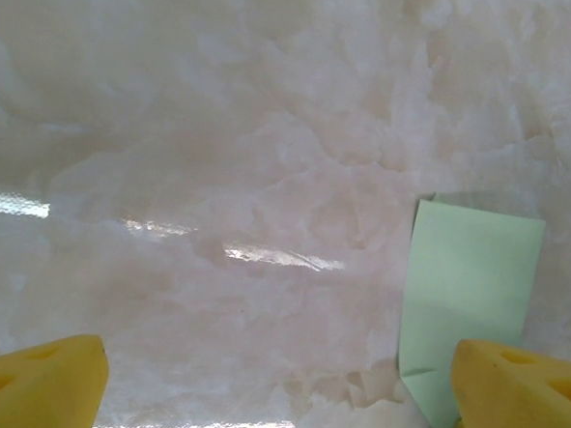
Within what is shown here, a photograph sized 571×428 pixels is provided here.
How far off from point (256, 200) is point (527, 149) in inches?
7.70

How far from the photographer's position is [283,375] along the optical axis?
0.590 feet

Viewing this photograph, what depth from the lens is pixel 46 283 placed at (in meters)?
0.134

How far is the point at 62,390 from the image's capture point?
0.248 feet

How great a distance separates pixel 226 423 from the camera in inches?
6.62

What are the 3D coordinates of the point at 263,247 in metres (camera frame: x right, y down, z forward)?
(-0.010, 0.015, 0.171)

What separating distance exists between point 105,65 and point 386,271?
0.531 feet

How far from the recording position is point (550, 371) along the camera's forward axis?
2.89 inches

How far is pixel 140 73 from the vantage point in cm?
14.3

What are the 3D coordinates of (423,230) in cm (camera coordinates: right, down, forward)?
(7.8, 0.9, 21.5)

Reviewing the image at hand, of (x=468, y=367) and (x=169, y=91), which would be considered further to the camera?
(x=169, y=91)

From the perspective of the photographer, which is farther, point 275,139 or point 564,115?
point 564,115

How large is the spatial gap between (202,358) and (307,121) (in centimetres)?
11.6

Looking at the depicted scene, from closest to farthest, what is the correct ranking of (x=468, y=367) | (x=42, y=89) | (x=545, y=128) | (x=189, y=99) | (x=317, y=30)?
(x=468, y=367)
(x=42, y=89)
(x=189, y=99)
(x=317, y=30)
(x=545, y=128)

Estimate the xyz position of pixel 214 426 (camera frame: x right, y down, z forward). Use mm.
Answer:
(-32, 94, 166)

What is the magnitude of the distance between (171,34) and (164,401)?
149 mm

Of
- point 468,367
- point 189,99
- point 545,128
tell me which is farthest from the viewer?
point 545,128

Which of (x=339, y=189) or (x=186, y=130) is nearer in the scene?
(x=186, y=130)

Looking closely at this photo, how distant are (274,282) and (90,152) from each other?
0.308 ft

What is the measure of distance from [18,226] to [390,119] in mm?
172

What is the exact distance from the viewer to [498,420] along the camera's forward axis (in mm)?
77

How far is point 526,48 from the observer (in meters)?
0.247

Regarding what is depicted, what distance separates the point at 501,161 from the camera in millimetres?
242
